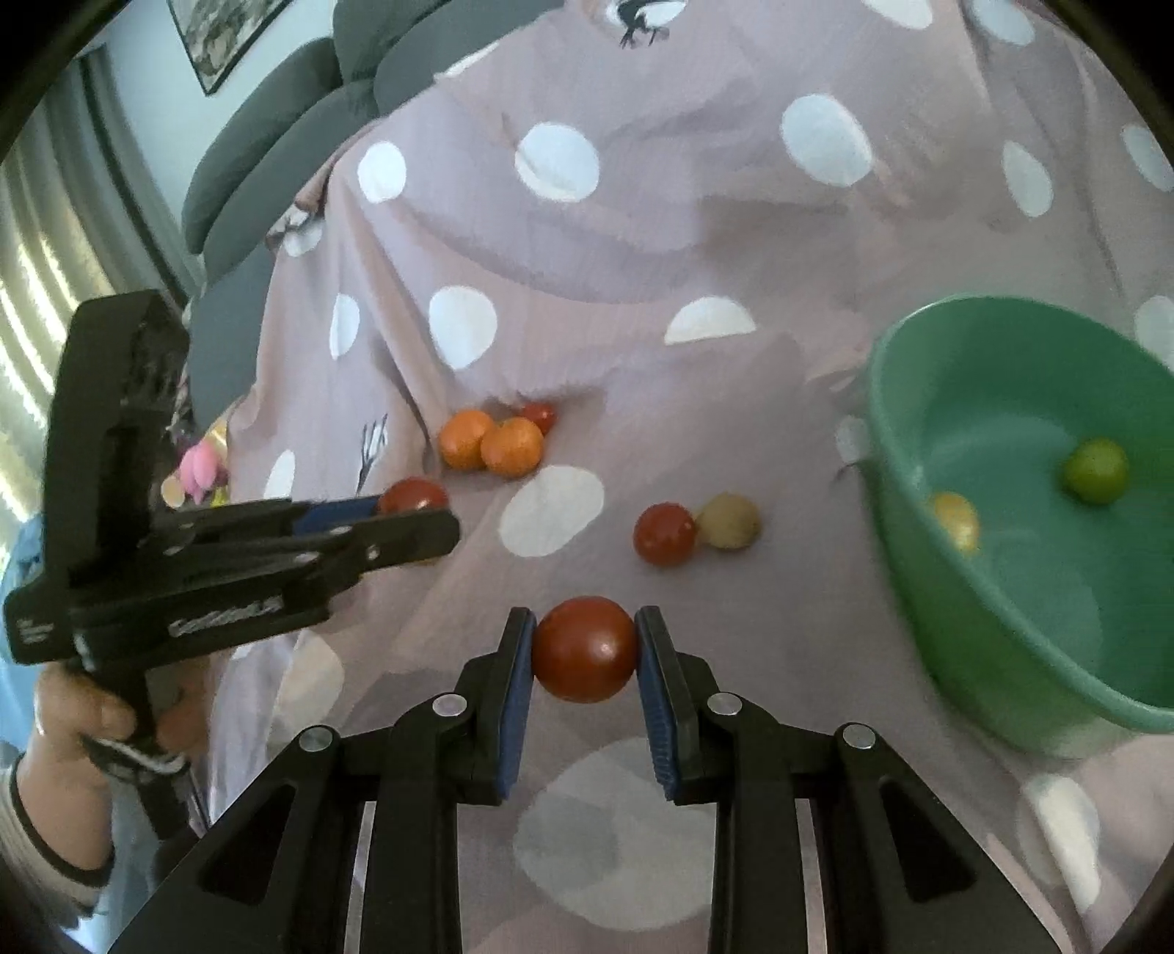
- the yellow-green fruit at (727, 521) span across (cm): 2.8
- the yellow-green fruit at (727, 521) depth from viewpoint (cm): 18.4
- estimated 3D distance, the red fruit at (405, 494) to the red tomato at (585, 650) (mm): 105
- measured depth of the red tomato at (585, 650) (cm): 10.2
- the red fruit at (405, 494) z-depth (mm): 170
